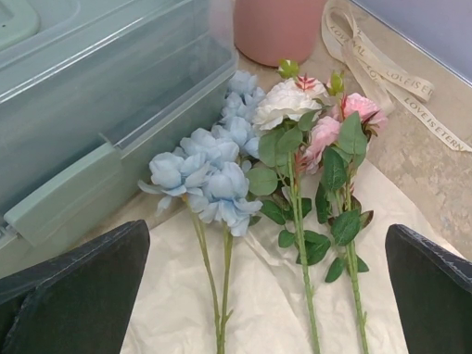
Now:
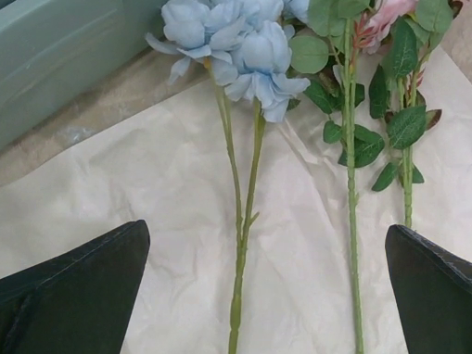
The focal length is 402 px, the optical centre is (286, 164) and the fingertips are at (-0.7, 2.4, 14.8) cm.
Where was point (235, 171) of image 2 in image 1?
[211, 279]
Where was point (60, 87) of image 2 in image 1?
[74, 227]
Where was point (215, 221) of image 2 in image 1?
[198, 322]
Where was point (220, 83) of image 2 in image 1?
[195, 211]
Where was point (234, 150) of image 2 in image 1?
[209, 262]
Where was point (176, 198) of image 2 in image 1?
[166, 306]
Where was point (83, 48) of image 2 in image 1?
[94, 199]
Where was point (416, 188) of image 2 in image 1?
[362, 276]
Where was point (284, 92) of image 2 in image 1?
[244, 212]
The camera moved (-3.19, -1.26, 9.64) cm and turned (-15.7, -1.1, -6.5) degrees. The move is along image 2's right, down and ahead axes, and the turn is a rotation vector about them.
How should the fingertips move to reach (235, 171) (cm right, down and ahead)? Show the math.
In image 1: (211, 279)
Lens distortion: small
Without the rotation = (211, 279) rotated by (15.7, 1.1, 6.5) degrees = (216, 158)
Parallax in x = 216 − 235 = -19 px
Pixels from centre = 216 − 286 = -70 px
Depth = (focal length × move right − pixels from centre × move ahead) / parallax = (402 × (-3.19) − (-70) × 9.64) / (-19) = (-1282.38 − (-674.8)) / (-19) = -607.58 / (-19) = 32.0 cm
Right of the camera = (x − centre x) × depth / focal length = (235 − 286) × 32.0 / 402 = -4.1 cm
Down from the camera = (y − centre y) × depth / focal length = (171 − 164) × 32.0 / 402 = 0.6 cm
Offset = (right, down, depth) − fingertips = (-4.1, 0.6, 32.0) − (-0.7, 2.4, 14.8) = (-3.4, -1.8, 17.2) cm
Would the fingertips close on that exact spot? no
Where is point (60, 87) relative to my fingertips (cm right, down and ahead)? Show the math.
In image 1: (74, 227)
Lens distortion: small
Without the rotation = (74, 227) rotated by (15.7, 1.1, 6.5) degrees = (84, 92)
Parallax in x = 84 − 60 = 24 px
Pixels from centre = 84 − 286 = -202 px
Depth = (focal length × move right − pixels from centre × move ahead) / parallax = (402 × (-3.19) − (-202) × 9.64) / 24 = (-1282.38 − (-1947.28)) / 24 = 664.9 / 24 = 27.7 cm
Right of the camera = (x − centre x) × depth / focal length = (60 − 286) × 27.7 / 402 = -15.6 cm
Down from the camera = (y − centre y) × depth / focal length = (87 − 164) × 27.7 / 402 = -5.3 cm
Offset = (right, down, depth) − fingertips = (-15.6, -5.3, 27.7) − (-0.7, 2.4, 14.8) = (-14.9, -7.7, 12.9) cm
Would the fingertips close on that exact spot? no
